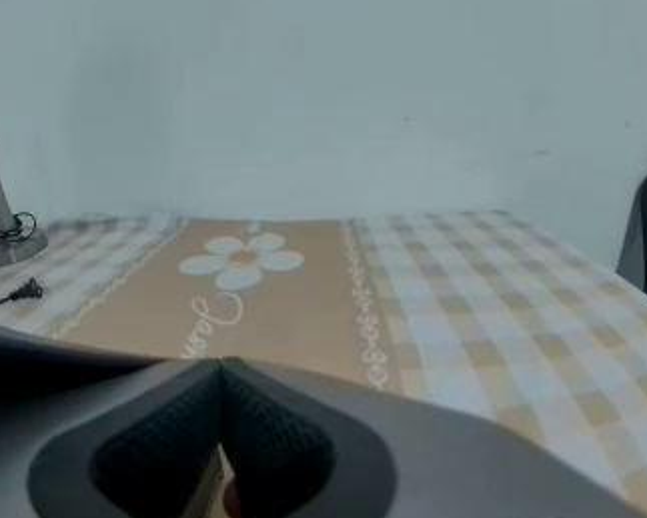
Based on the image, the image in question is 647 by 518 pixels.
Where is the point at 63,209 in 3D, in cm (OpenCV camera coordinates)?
(-63.2, -10.8, 54.8)

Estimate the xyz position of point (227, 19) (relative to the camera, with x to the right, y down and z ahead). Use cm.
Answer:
(-14.3, -43.1, 41.8)

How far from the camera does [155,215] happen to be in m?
0.563

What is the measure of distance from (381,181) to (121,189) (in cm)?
54.6

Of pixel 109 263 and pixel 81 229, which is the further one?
pixel 81 229

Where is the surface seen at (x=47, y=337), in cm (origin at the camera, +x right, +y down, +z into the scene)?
(-28.0, 9.8, 22.9)

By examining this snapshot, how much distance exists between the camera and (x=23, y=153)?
1.553 feet

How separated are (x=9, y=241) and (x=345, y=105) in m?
0.699

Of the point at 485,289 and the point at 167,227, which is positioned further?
the point at 167,227

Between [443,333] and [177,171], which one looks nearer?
[443,333]

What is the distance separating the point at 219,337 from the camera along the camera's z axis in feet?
0.892

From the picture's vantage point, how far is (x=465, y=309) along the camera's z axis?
0.321 m

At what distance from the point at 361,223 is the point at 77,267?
49.8 cm

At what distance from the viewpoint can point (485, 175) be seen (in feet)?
1.893

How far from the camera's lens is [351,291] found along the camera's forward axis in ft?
1.171

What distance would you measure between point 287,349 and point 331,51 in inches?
18.98

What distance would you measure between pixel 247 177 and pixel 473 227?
0.412 metres

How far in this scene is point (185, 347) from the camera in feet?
0.833

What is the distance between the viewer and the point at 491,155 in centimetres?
56.2

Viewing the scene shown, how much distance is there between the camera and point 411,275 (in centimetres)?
38.7

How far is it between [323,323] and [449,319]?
12.3 centimetres
